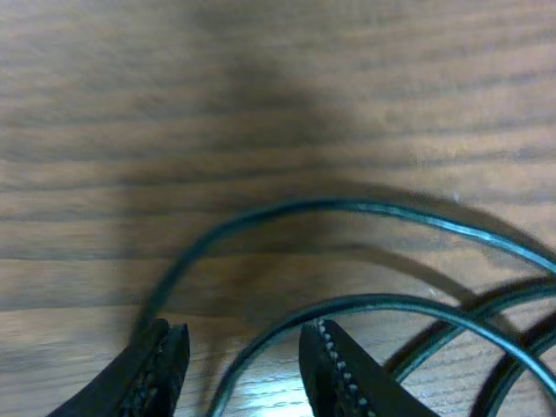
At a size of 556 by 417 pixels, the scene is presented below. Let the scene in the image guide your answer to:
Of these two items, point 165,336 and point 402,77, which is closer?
point 165,336

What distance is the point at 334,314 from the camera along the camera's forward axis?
0.12 m

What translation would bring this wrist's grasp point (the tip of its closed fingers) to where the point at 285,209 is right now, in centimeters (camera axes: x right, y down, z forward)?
(1.2, -3.4, 2.8)

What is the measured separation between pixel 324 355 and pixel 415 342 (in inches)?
2.32

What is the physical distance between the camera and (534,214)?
128 millimetres

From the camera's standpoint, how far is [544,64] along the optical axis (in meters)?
0.13

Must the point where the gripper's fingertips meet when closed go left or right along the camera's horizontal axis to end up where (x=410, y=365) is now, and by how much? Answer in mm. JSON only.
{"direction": "right", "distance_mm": 50}

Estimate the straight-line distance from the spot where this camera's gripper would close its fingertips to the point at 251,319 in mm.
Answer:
25

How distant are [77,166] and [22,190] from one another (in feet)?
0.07

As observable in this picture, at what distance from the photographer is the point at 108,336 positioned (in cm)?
11.6

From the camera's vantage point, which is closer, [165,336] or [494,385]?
[165,336]

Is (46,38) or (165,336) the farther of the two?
(46,38)

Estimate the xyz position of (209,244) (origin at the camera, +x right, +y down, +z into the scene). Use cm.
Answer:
(-2.3, 1.2, 12.0)

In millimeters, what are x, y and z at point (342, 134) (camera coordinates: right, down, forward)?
(21, -24, 126)

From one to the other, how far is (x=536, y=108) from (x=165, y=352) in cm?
13.6

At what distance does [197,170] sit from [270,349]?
6.2 centimetres

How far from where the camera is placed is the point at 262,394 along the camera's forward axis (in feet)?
0.39

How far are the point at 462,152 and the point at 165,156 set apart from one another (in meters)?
0.10

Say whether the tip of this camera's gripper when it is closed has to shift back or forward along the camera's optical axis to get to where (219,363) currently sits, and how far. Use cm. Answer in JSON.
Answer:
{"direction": "forward", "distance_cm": 2.3}

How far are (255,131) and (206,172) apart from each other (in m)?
0.02

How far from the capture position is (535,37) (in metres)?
0.13

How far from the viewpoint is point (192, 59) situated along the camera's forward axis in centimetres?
12.5

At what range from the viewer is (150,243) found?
0.392 ft

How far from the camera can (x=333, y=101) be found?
12.7 cm

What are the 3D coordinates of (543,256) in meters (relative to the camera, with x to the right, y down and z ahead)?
(0.084, 0.015, 0.126)
